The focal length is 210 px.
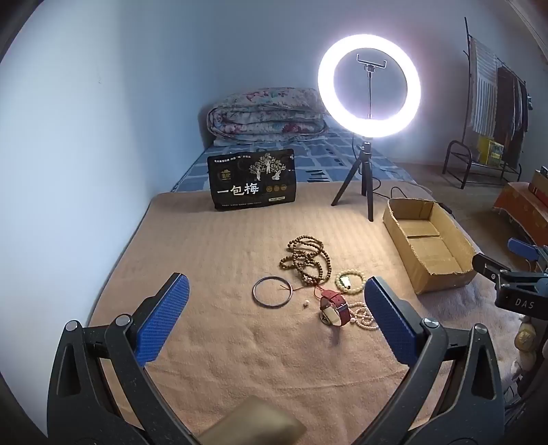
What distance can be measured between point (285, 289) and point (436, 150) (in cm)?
231.8

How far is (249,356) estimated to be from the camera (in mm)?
262

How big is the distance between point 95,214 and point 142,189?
0.23m

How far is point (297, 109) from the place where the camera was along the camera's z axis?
1.09 m

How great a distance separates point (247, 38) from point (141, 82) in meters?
1.20

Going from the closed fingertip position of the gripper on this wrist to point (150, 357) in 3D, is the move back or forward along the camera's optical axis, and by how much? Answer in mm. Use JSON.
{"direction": "back", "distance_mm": 70}

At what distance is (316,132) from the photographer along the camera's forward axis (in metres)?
1.20

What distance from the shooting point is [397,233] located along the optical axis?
40.6 cm

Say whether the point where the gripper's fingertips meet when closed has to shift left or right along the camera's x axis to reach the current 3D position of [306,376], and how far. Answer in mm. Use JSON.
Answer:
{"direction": "right", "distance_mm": 44}

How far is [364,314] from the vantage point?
0.30 meters

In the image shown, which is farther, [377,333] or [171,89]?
[171,89]

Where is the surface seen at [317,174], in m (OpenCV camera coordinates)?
(0.165, -0.158, 0.795)

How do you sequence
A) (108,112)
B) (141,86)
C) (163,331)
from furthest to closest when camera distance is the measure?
(141,86) > (108,112) > (163,331)

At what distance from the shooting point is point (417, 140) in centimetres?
166.5

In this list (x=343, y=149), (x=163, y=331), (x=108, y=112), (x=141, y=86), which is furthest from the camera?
(x=343, y=149)

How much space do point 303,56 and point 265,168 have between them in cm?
135.2

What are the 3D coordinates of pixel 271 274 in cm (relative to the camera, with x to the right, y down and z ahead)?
(-0.7, 11.4, 39.6)

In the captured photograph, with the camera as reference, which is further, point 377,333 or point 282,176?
point 282,176

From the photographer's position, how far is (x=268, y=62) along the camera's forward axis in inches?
51.75

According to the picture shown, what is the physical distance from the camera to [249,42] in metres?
1.21

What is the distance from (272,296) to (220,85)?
162.4cm

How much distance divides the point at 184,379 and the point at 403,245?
18.54 inches

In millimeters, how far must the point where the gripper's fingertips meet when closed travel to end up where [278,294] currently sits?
249

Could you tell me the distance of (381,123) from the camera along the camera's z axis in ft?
1.43

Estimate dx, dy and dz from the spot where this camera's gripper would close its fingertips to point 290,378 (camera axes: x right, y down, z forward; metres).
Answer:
(0.022, 0.193, 0.099)

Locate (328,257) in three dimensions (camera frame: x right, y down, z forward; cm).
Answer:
(11.0, 8.6, 41.5)

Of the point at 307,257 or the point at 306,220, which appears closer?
the point at 307,257
